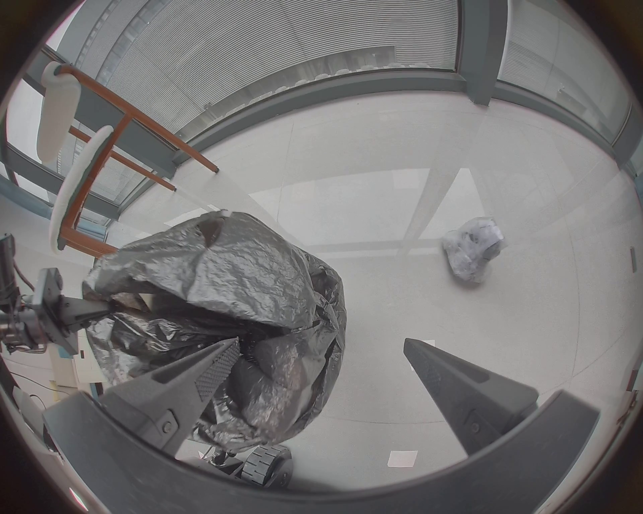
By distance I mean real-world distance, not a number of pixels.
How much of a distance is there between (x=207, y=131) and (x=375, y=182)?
34.11 inches

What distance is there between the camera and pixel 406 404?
9.29 inches

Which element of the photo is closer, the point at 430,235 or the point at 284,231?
the point at 430,235

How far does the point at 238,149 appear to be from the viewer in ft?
1.842

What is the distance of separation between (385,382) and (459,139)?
583mm

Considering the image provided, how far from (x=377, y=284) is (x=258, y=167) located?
0.488m

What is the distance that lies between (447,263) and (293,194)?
379mm

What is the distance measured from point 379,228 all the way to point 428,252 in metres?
0.108

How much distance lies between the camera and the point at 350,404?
267mm

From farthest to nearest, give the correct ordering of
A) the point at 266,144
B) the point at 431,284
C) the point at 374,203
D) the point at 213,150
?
the point at 213,150
the point at 266,144
the point at 374,203
the point at 431,284

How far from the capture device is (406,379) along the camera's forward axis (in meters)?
0.250

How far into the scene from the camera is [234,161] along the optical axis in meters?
0.543

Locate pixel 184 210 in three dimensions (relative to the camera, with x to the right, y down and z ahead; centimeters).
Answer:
(-56.1, -19.9, 58.6)

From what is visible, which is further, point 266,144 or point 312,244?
point 266,144

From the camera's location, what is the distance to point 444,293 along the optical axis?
26.9cm

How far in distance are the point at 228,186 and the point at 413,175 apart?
21.88 inches

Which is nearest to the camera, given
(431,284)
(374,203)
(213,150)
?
(431,284)

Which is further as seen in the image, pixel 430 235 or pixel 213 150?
pixel 213 150

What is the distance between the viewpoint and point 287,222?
0.402 metres

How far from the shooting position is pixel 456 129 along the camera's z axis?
12.34 inches

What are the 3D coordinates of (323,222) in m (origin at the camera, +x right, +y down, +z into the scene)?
(0.007, -0.080, 0.374)

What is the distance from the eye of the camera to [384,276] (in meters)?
0.314

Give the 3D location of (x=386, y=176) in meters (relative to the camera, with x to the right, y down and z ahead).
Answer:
(0.149, -0.184, 0.350)
